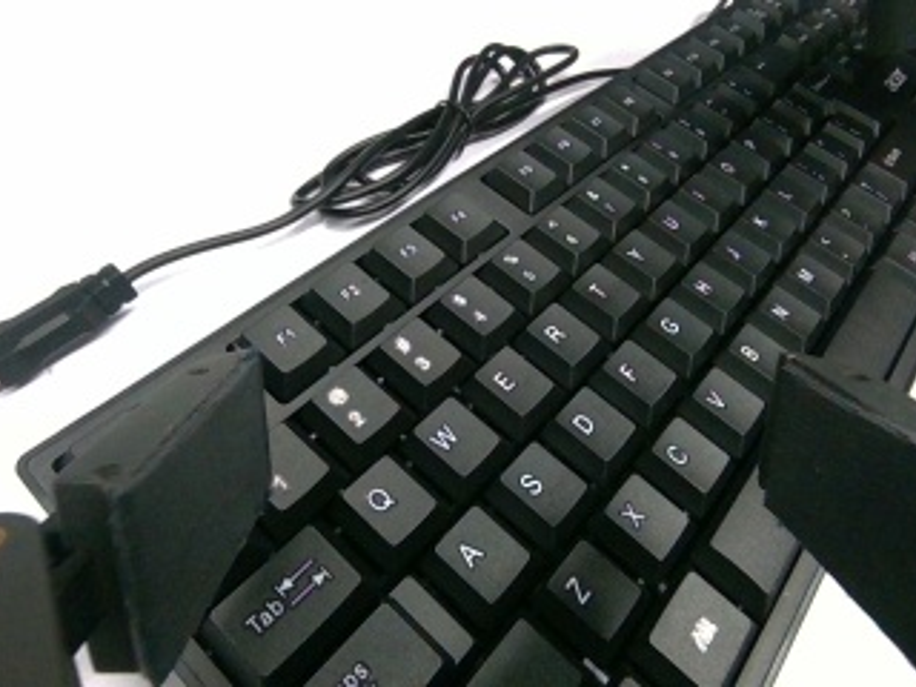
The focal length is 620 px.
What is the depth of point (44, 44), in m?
0.218
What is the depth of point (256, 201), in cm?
18.6
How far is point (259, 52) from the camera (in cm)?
23.4
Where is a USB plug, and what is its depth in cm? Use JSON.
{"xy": [30, 339], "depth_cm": 13.7}
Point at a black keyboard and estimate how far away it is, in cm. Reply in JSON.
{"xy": [516, 533], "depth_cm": 11.9}
